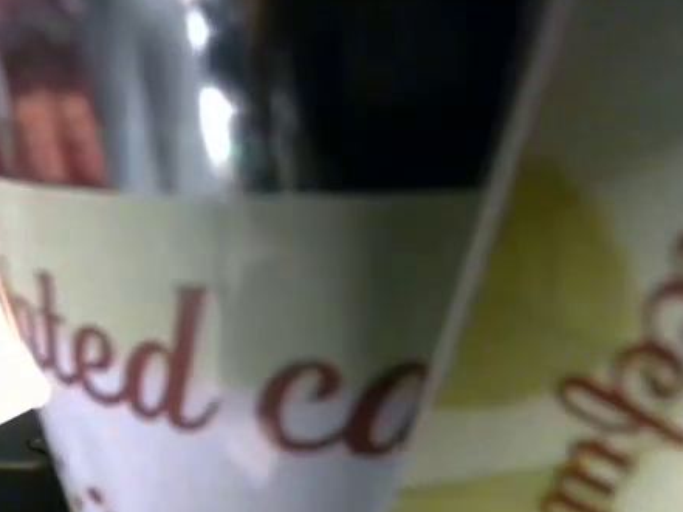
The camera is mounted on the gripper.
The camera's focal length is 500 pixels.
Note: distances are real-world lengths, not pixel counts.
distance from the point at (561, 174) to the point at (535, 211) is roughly 4 mm
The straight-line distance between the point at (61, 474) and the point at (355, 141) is 51 mm.
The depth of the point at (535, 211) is 48 mm.
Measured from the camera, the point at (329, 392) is 50 mm away.
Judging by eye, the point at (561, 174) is 47 mm from the camera.
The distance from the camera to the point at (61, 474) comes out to 57 mm.
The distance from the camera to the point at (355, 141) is 45 mm.
